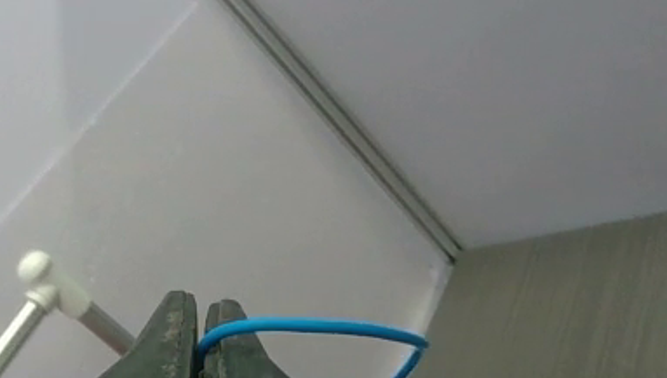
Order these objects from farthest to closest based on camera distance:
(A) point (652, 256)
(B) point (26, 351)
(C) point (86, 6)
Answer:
(A) point (652, 256) > (C) point (86, 6) > (B) point (26, 351)

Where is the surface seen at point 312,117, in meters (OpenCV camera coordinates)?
(-0.036, -0.106, 1.147)

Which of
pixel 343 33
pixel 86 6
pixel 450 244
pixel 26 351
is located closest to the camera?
pixel 26 351

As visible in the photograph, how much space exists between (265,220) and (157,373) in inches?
37.15

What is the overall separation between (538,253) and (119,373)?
108.1 cm

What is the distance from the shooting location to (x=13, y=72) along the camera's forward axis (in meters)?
0.839

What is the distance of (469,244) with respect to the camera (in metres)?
1.254

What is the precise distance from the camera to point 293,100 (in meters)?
1.128

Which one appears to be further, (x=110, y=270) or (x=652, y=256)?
(x=652, y=256)

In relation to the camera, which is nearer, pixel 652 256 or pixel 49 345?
pixel 49 345

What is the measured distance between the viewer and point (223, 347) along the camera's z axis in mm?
111

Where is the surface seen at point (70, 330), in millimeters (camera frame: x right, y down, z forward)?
(-294, 158, 802)

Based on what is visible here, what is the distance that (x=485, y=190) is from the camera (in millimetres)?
1160

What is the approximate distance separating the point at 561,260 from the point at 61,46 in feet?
2.372

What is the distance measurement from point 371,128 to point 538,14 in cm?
31.4

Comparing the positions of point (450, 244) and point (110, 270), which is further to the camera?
point (450, 244)

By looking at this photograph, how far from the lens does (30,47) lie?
86.2cm

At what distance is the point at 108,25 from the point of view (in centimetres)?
94.3

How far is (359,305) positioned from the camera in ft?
3.656

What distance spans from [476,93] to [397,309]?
0.343 metres

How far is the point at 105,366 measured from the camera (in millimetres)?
821

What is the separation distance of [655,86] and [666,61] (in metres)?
0.036

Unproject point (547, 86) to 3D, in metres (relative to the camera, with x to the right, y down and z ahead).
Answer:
(0.260, -0.127, 0.999)
